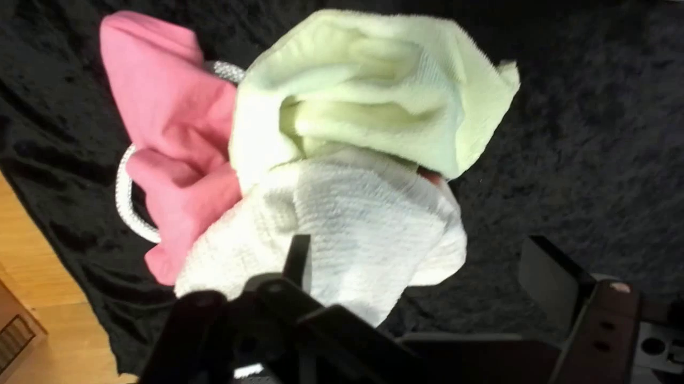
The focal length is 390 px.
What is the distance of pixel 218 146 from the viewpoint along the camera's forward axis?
320mm

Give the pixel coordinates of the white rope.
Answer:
(124, 198)

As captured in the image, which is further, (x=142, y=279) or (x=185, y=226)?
(x=142, y=279)

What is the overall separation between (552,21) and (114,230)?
461mm

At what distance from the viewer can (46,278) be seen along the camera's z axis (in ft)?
1.54

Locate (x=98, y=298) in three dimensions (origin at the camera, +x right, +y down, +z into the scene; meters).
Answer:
(-0.295, 0.125, 0.471)

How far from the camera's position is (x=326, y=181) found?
0.742ft

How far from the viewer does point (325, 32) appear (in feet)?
0.96

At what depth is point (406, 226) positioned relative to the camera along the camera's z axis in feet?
0.77

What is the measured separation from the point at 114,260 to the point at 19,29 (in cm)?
24.1

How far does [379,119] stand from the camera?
25.9 cm

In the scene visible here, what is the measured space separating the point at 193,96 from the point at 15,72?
19.3 cm

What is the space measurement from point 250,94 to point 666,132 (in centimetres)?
34.8

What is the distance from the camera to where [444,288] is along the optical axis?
1.428 feet

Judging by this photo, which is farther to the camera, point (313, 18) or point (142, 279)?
point (142, 279)

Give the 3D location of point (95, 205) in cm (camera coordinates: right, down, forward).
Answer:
(-25.9, 1.1, 41.0)

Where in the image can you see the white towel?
[369,229]

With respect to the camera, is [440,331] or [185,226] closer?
[185,226]

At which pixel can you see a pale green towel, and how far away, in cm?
(363,80), 26.2 cm

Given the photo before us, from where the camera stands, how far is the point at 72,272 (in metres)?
0.46

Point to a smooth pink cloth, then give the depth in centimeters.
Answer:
(182,133), 29.5 centimeters
